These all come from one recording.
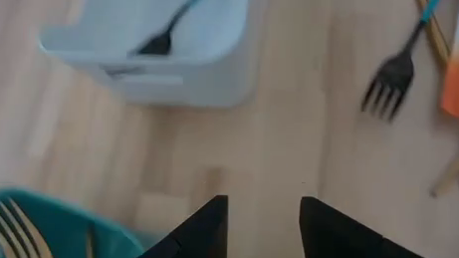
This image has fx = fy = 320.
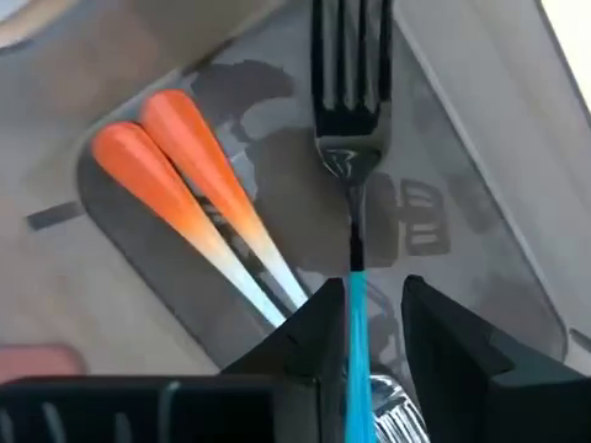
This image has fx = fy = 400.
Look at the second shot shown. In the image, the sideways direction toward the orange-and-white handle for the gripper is left.
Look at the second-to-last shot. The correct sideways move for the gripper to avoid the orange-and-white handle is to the left.
